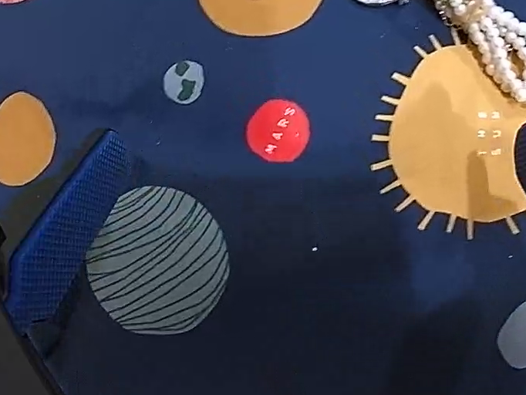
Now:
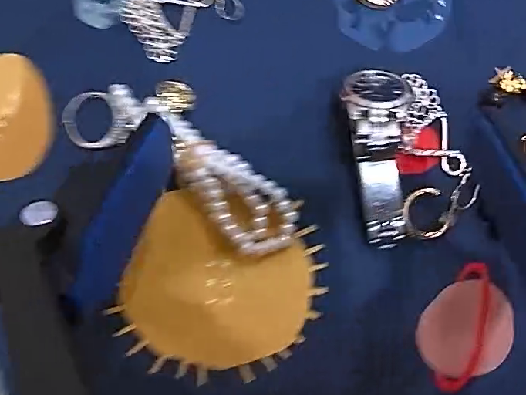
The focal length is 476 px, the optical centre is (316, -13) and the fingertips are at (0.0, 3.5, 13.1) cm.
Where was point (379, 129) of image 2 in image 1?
out of view
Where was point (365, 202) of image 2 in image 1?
out of view
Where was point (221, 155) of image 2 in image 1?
[501, 10]
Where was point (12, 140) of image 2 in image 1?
out of view
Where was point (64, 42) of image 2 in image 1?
out of view
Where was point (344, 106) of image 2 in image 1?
out of view
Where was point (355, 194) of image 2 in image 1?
out of view
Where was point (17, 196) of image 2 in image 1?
[284, 49]
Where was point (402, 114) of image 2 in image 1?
out of view
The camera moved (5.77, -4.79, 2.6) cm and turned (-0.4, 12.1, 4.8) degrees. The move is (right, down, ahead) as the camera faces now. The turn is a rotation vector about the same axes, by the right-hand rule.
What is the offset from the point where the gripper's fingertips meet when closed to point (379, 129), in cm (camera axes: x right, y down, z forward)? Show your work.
In image 1: out of view, so can't triangulate
Depth by eye ≈ 13.3 cm
Right of the camera = (x - centre x) * depth / focal length = (379 - 316) * 13.3 / 476 = 1.8 cm
Down from the camera = (y - centre y) * depth / focal length = (129 - (-13)) * 13.3 / 476 = 4.0 cm
Offset = (right, down, depth) - fingertips = (1.8, 4.0, 13.3) - (0.0, 3.5, 13.1) = (1.8, 0.5, 0.2) cm
Is that point where the fingertips would close? yes
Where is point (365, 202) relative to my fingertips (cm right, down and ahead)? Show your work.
In image 1: out of view, so can't triangulate
Depth by eye ≈ 13.0 cm
Right of the camera ≈ 1.5 cm
Down from the camera ≈ 6.4 cm
Offset = (right, down, depth) - fingertips = (1.5, 6.4, 13.0) - (0.0, 3.5, 13.1) = (1.5, 2.9, -0.1) cm
Is that point where the fingertips would close? no
